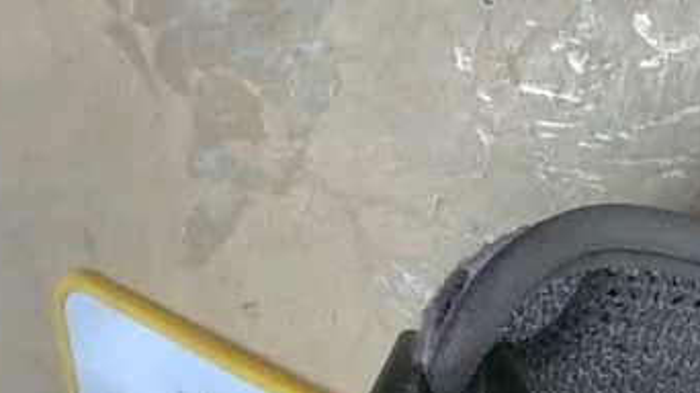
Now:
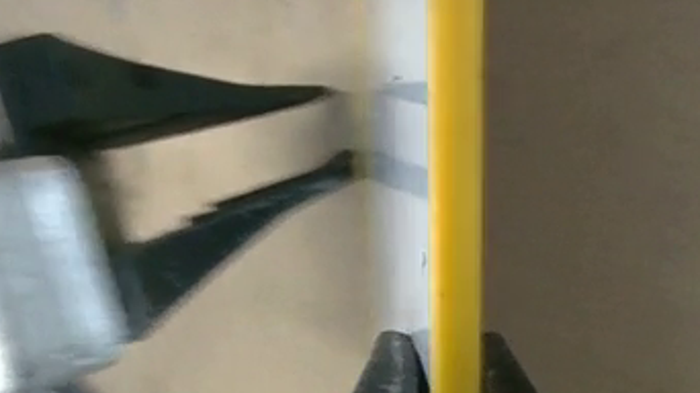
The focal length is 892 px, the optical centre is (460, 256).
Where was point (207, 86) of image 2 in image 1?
out of view
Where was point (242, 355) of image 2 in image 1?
out of view
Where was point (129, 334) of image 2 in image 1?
out of view
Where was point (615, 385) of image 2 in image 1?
out of view
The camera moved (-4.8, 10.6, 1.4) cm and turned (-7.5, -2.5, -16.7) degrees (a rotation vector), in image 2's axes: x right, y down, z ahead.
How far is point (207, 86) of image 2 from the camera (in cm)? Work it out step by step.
Same point in image 1: out of view, so can't triangulate
Depth ≈ 26.1 cm
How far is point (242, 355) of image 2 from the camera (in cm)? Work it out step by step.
Same point in image 1: out of view, so can't triangulate
Depth ≈ 40.8 cm
